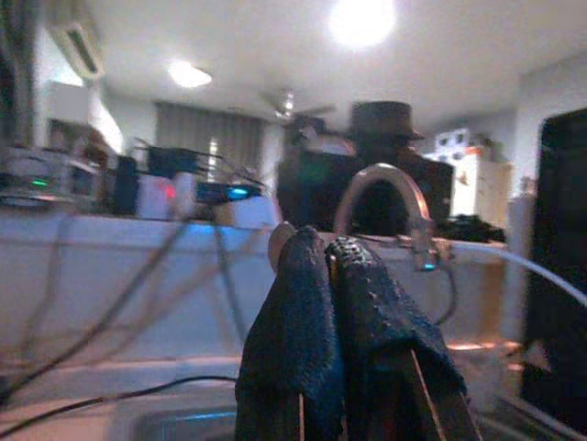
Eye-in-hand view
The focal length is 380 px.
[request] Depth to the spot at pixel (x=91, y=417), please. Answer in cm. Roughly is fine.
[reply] 43cm
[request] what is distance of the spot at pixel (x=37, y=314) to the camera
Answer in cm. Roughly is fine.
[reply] 44cm
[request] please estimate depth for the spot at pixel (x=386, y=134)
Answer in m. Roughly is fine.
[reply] 0.74m
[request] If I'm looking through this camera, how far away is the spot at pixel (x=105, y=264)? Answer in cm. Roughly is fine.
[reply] 46cm
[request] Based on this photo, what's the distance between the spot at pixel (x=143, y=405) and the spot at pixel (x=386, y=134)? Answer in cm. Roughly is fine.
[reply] 62cm
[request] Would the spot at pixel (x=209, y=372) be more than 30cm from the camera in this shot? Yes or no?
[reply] yes
